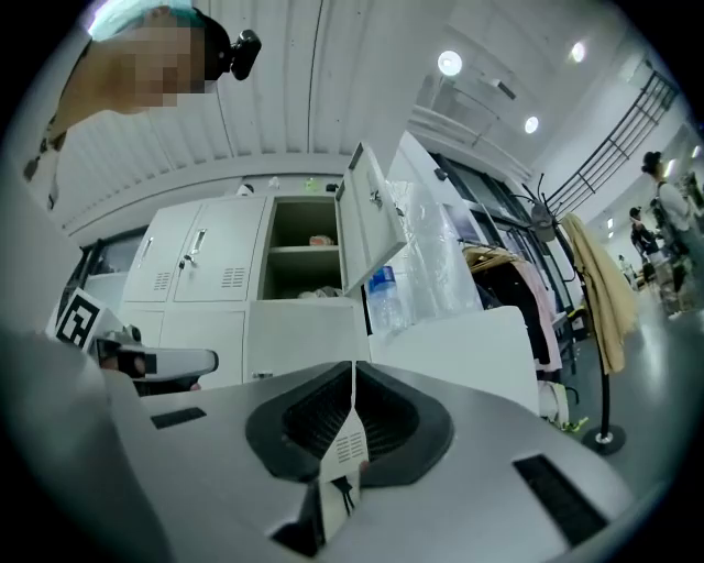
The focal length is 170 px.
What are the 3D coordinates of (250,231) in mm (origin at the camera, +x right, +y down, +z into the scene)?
(-343, -166, 496)

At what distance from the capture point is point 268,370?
0.286m

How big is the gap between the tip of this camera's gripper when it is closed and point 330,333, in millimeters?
293

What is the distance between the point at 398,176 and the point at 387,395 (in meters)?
1.972

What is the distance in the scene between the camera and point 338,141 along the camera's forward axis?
1237 millimetres

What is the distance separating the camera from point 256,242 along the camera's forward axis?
0.484 meters

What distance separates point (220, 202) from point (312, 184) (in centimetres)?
40.4

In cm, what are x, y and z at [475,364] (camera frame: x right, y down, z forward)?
(29.2, 19.9, 31.5)

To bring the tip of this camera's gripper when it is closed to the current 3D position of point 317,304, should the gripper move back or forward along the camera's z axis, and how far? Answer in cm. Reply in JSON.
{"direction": "forward", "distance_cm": 29.7}

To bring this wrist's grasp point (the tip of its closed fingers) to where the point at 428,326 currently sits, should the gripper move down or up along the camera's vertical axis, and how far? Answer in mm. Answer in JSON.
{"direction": "down", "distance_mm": 45}

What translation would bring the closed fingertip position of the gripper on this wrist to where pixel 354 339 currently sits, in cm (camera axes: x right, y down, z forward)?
(1.3, 9.6, 30.3)

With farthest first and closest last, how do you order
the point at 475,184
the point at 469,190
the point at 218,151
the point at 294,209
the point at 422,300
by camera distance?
the point at 475,184 > the point at 469,190 > the point at 218,151 > the point at 294,209 > the point at 422,300

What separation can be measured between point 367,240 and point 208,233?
553 millimetres

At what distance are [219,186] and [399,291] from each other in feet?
5.628

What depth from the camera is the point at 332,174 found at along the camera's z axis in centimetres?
135.0

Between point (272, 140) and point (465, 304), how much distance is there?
1.809 meters

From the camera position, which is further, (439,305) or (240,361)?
(439,305)

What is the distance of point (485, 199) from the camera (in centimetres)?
261.3

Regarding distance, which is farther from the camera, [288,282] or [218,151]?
[218,151]

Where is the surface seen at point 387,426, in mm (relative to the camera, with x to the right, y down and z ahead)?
(18, 73, 66)

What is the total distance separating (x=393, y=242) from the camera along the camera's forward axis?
0.283 m

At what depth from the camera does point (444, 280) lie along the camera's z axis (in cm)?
52.6

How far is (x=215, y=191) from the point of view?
112.3 centimetres

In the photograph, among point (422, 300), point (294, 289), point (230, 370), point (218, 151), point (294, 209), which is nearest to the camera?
point (230, 370)

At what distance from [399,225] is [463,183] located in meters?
3.345

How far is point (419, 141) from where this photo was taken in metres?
2.745
